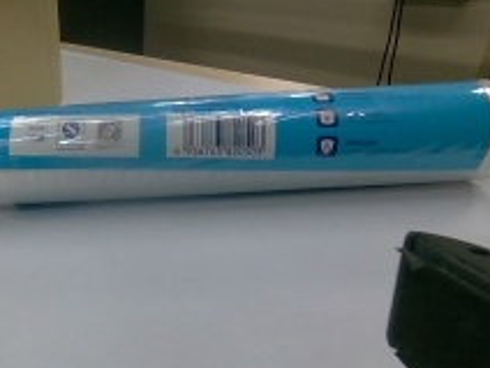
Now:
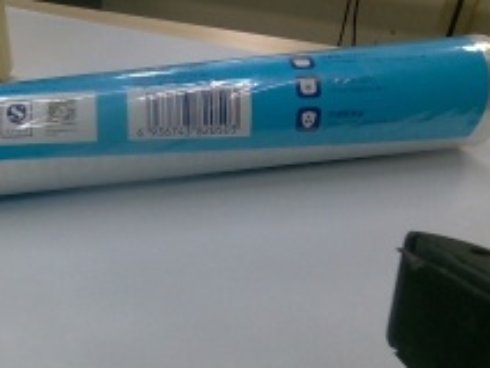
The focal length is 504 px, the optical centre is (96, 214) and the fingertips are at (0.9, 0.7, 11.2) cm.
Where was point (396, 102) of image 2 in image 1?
[407, 135]
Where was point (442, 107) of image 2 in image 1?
[450, 141]
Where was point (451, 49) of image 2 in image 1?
[458, 91]
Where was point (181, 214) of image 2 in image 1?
[210, 224]
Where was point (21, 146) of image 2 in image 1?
[73, 158]
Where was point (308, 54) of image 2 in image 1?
[329, 91]
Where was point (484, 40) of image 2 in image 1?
out of view
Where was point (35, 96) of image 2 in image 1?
[87, 116]
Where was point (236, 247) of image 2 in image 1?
[258, 253]
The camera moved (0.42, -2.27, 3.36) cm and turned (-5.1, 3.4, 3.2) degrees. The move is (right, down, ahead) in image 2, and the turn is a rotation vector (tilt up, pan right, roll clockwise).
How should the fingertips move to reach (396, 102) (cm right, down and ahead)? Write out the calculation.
Match in image 1: (407, 135)
Lens distortion: small
Corrected for the turn = (407, 135) rotated by (5.1, -3.4, -3.2) degrees = (367, 75)
Disparity in x = 367 - 396 = -29 px
Pixels from centre = 367 - 96 = 271 px
Depth = (focal length * move right - pixels from centre * move ahead) / disparity = (504 * 0.42 - 271 * 3.36) / (-29) = (211.68 - 910.56) / (-29) = -698.88 / (-29) = 24.1 cm
Right of the camera: about 14.5 cm
Down from the camera: about -5.4 cm
Offset = (right, down, depth) - fingertips = (14.5, -5.4, 24.1) - (0.9, 0.7, 11.2) = (13.6, -6.1, 12.9) cm
If I closed now, would that point be between the fingertips? no
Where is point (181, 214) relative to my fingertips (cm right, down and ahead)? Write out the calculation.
Match in image 1: (210, 224)
Lens distortion: small
Corrected for the turn = (210, 224) rotated by (5.1, -3.4, -3.2) degrees = (178, 174)
Disparity in y = 174 - 214 = -40 px
Pixels from centre = 174 - 214 = -40 px
Depth = (focal length * move down - pixels from centre * move ahead) / disparity = (504 * (-2.27) - (-40) * 3.36) / (-40) = (-1144.08 - (-134.4)) / (-40) = -1009.68 / (-40) = 25.2 cm
Right of the camera = (x - centre x) * depth / focal length = (181 - 96) * 25.2 / 504 = 4.2 cm
Down from the camera = (y - centre y) * depth / focal length = (214 - 214) * 25.2 / 504 = 0.0 cm
Offset = (right, down, depth) - fingertips = (4.2, 0.0, 25.2) - (0.9, 0.7, 11.2) = (3.3, -0.7, 14.0) cm
If I closed now, would that point be between the fingertips? no
